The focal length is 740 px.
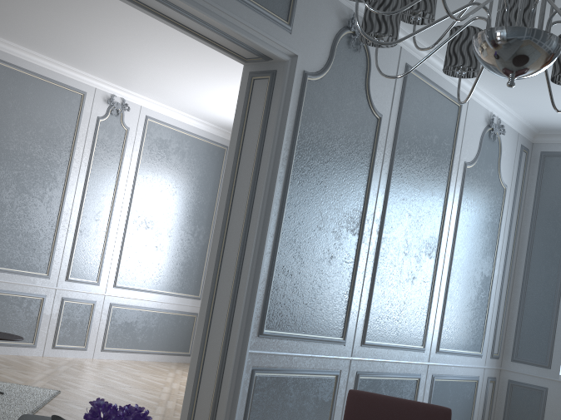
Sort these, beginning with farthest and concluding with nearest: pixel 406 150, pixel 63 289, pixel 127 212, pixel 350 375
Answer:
pixel 127 212 > pixel 63 289 > pixel 406 150 > pixel 350 375

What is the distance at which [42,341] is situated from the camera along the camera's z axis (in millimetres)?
7008

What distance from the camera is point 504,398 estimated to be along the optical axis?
625 cm

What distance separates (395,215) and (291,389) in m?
1.40

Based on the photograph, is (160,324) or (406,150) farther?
(160,324)

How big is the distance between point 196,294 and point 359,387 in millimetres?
4199

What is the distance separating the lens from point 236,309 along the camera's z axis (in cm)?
379

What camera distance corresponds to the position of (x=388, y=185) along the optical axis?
4714 millimetres

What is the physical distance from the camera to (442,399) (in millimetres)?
5510

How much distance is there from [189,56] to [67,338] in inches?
122

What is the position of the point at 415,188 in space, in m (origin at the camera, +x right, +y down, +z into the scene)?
(0.92, -0.15, 5.00)

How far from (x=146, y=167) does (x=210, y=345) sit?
431 cm

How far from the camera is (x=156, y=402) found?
5620mm

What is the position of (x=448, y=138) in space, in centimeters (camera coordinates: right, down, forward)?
(120, -51, 531)

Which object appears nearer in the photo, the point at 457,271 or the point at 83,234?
the point at 457,271

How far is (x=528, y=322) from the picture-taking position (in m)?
6.25

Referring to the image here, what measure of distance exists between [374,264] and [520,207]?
2323mm

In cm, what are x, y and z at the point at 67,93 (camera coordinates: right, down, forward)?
(-203, -111, 707)

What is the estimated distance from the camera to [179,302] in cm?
834

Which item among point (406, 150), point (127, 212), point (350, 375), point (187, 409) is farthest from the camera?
point (127, 212)

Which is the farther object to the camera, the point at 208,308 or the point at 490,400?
the point at 490,400

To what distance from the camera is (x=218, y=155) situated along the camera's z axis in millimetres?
8688

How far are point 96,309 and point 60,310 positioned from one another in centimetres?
42
